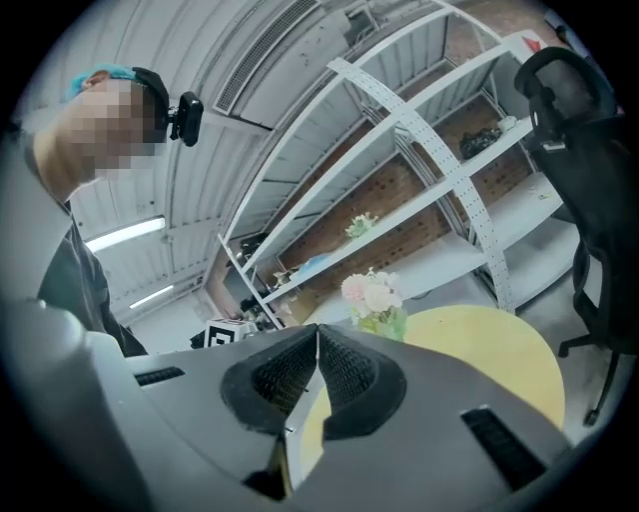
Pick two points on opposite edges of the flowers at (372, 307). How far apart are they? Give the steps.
Physical size ≈ 8.9 cm
Edge pixels: (351, 313), (403, 300)
Apparent size = √((403 - 351)² + (313 - 300)²) = 54 px
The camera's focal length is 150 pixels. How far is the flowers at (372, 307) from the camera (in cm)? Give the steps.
Depth = focal length · physical size / apparent size = 150 · 8.9 / 54 = 24.7 cm
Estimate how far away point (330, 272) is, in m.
1.820
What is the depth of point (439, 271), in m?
0.770
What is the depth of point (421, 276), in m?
0.880
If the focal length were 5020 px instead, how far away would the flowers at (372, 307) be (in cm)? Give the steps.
Depth = focal length · physical size / apparent size = 5020 · 8.9 / 54 = 827.4 cm
